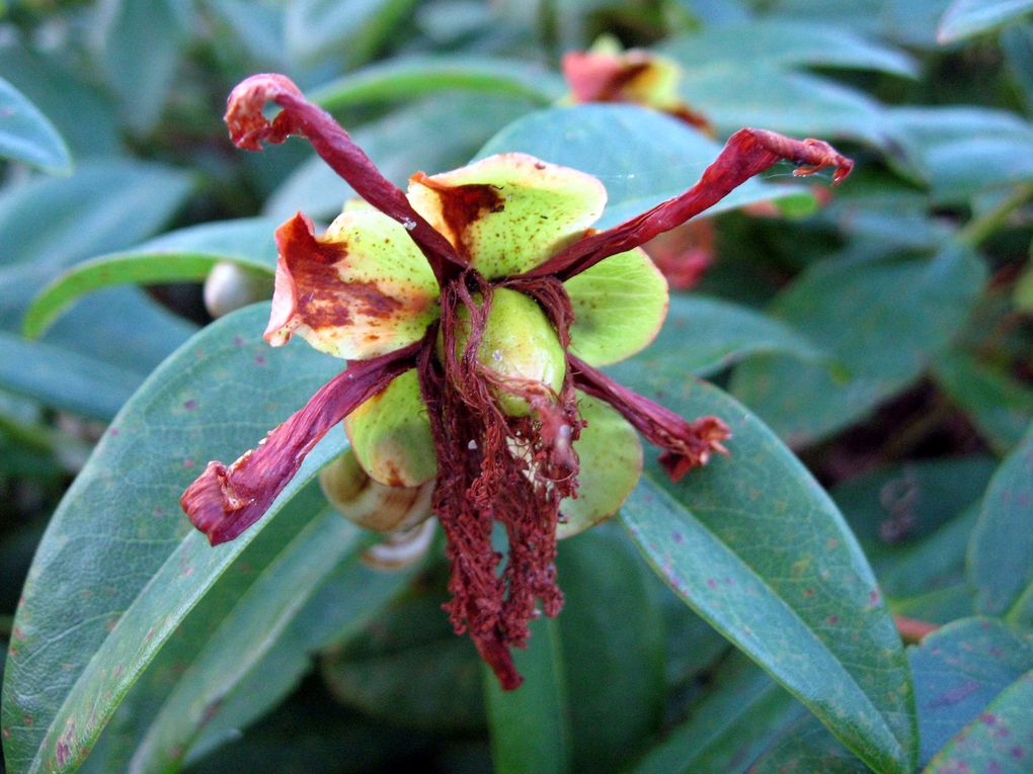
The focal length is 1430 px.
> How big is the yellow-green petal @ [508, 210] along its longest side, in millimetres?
20 millimetres.
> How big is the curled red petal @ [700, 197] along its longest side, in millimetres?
34 millimetres.
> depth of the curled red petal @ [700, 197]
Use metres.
0.150 metres.
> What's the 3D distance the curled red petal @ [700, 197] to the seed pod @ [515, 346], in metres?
0.025 metres.
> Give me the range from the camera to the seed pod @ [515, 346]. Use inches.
6.1 inches.
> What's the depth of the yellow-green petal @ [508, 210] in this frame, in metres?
0.155 metres.
